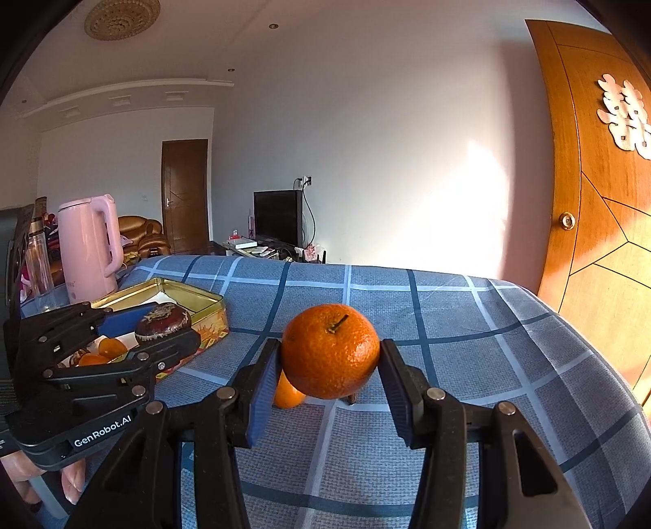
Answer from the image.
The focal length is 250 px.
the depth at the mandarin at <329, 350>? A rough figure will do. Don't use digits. ten centimetres
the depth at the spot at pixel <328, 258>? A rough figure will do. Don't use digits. one hundred eighty-five centimetres
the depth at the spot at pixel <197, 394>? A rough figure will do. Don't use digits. twenty-one centimetres
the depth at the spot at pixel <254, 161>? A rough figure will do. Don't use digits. two hundred fifty-two centimetres
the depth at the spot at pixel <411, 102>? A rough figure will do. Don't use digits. one hundred five centimetres
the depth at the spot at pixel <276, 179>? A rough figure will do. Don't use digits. two hundred twenty-two centimetres
